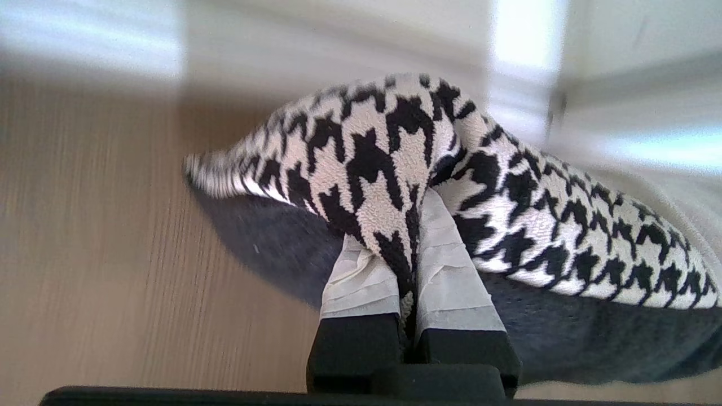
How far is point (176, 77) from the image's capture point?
400mm

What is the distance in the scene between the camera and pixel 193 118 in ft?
1.379

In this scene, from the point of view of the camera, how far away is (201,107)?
0.418 m

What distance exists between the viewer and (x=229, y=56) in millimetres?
424

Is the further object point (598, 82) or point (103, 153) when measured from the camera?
point (598, 82)

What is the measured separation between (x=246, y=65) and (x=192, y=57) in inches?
2.29

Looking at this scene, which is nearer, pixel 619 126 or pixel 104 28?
pixel 104 28

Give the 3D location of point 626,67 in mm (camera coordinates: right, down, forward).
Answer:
(384, -205, 525)

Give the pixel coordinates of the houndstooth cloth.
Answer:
(395, 164)

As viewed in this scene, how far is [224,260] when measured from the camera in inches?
17.63

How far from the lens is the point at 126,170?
1.331 ft

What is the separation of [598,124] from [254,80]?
51.0cm

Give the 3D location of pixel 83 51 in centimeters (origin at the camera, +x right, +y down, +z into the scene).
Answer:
(-27.7, -15.7, 36.3)

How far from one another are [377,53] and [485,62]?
0.208 meters

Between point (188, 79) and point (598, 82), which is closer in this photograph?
point (188, 79)

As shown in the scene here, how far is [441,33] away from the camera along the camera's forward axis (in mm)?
560

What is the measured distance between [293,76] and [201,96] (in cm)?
11.4

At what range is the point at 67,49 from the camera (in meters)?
0.358
